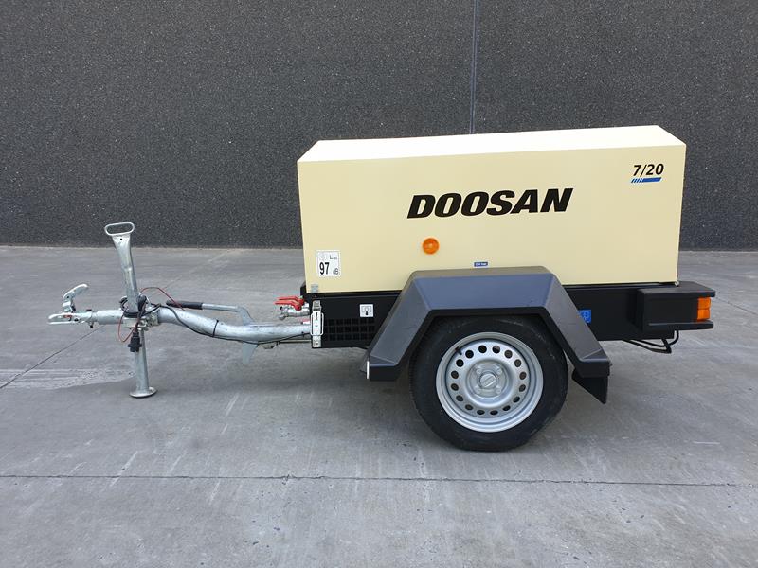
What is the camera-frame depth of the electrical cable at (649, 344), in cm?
209.1
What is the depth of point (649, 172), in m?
1.967
